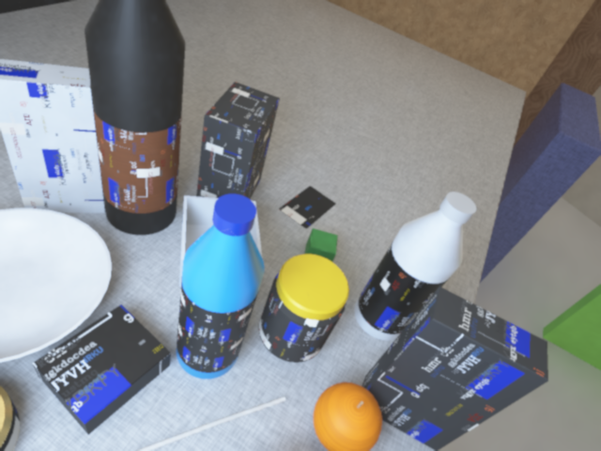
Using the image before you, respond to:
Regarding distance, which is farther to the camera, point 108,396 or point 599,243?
point 599,243

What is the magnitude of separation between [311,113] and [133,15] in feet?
1.71

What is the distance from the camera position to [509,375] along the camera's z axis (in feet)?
1.03

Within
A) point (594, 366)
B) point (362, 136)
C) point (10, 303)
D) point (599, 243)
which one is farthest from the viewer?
point (599, 243)

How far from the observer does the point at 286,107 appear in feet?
2.71

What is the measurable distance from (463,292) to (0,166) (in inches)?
25.76

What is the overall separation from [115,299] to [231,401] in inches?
6.66

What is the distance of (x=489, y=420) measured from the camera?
1260 mm

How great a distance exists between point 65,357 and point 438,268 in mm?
356

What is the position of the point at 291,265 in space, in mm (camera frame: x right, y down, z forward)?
(-9, 40, 409)

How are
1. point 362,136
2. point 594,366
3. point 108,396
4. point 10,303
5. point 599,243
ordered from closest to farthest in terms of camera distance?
point 108,396
point 10,303
point 362,136
point 594,366
point 599,243

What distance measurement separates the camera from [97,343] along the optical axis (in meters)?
0.38

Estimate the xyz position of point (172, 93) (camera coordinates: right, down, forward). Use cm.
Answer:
(-12.6, -13.0, 40.1)

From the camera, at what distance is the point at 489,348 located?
0.31 meters

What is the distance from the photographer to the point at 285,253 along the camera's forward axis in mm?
555

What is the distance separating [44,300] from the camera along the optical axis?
0.42 meters

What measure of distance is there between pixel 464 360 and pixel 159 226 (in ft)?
1.25

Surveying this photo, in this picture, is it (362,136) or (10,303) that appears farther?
(362,136)

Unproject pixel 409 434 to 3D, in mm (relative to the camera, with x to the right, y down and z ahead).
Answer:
(113, 216, 422)

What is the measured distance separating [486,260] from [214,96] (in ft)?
3.82

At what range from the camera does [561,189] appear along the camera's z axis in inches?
48.63

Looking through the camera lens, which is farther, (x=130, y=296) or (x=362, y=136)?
(x=362, y=136)

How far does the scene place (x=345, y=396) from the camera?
0.38 m
